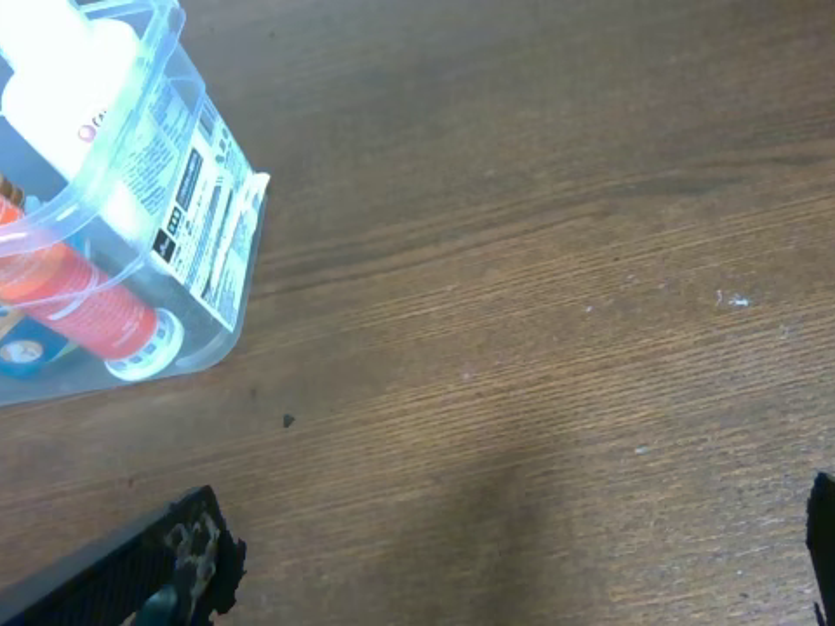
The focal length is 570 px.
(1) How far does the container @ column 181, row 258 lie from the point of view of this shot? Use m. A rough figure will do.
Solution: It's 0.21 m away.
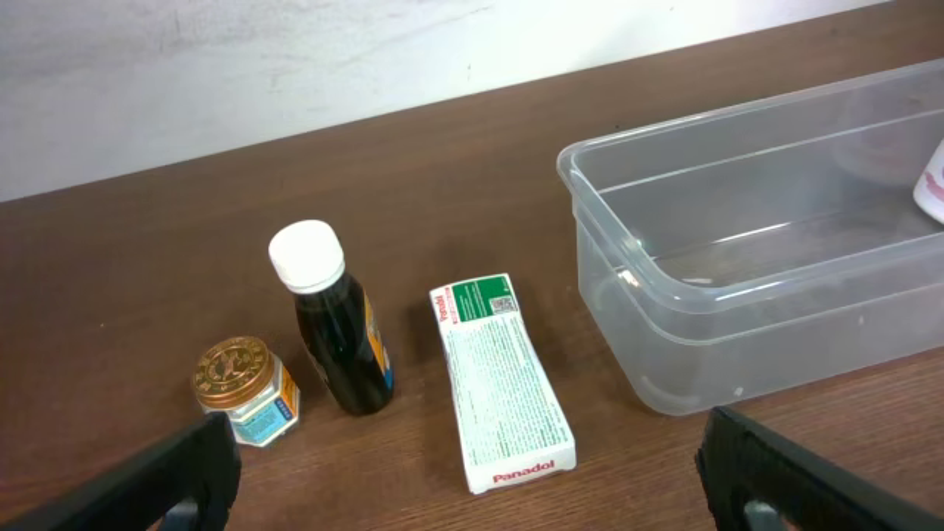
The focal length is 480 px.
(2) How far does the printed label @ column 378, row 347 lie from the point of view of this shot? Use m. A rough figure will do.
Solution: It's 0.26 m away.
